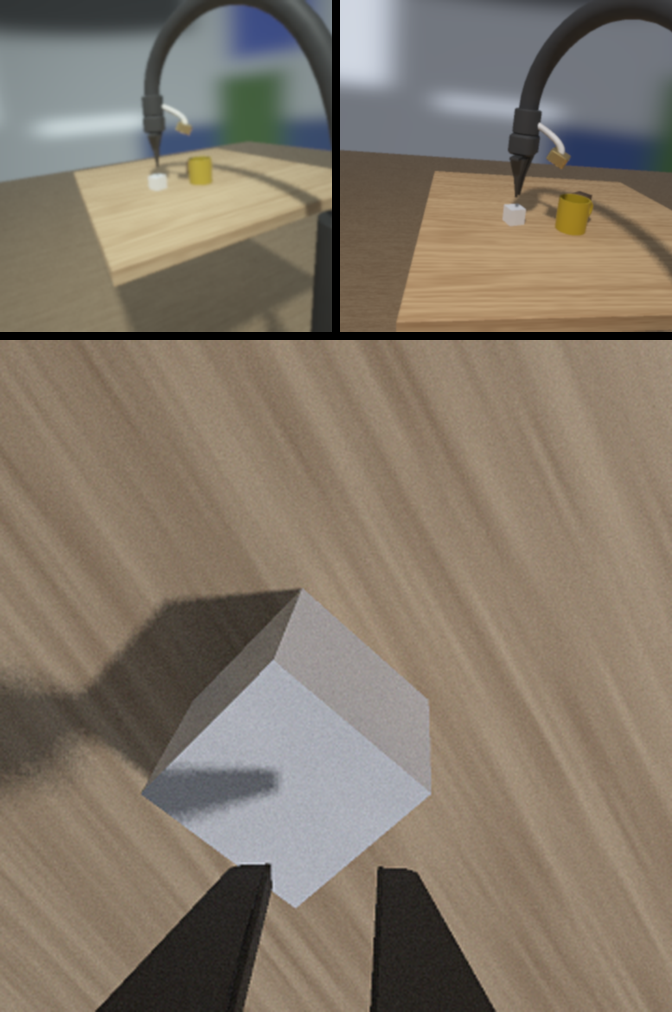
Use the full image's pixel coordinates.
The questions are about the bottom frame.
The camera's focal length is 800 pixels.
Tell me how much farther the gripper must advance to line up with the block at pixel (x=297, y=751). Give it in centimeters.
Around 3cm.
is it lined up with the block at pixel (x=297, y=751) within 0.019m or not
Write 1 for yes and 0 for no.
1
